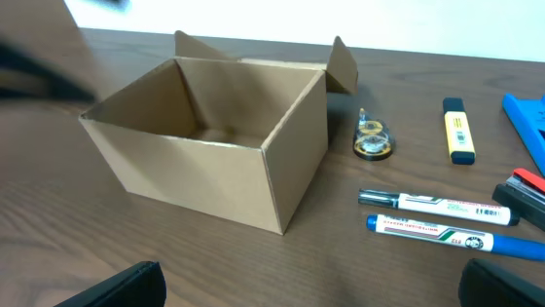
> If the gripper visits the yellow highlighter seen at (457,126) and then comes home, is the outward part of the trip rightward as seen from the wrist camera?
yes
> In a sideways sweep starting at the far left edge of the camera view, does the gripper line up with the yellow highlighter seen at (457,126) before or after its current spot?
after
